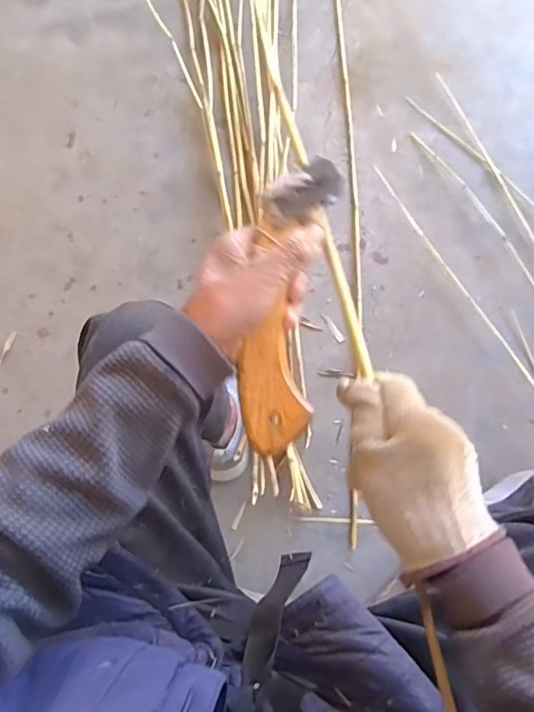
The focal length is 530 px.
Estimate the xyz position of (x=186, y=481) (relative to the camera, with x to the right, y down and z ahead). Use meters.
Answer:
(-0.080, 0.125, 0.527)

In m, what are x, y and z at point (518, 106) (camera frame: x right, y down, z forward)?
(0.578, -0.573, 1.211)

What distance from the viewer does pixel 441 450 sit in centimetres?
34.4

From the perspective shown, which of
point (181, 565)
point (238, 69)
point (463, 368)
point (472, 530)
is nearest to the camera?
point (472, 530)

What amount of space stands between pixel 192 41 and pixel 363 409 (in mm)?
1254

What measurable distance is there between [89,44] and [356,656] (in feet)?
4.767

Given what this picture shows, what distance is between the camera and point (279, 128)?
1.167 metres

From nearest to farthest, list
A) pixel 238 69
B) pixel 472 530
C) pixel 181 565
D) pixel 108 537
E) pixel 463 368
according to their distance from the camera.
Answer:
pixel 472 530 < pixel 108 537 < pixel 181 565 < pixel 463 368 < pixel 238 69

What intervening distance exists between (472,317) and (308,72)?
69.7 centimetres

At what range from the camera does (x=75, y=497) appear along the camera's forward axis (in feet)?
1.163

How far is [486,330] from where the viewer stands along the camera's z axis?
41.46 inches

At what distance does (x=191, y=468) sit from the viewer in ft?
1.750

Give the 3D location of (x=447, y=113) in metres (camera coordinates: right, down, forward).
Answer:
(0.414, -0.557, 1.212)

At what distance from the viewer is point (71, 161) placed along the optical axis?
1206 millimetres

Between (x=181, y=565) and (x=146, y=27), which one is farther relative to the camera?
(x=146, y=27)

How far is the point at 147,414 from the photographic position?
0.366m

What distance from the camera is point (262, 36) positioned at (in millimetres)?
1282

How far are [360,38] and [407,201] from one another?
0.492 m

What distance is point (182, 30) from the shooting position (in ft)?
4.299

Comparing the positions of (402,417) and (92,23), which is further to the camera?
(92,23)

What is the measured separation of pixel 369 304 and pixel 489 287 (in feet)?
0.825

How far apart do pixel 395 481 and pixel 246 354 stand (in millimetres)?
141

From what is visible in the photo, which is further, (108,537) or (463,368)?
(463,368)
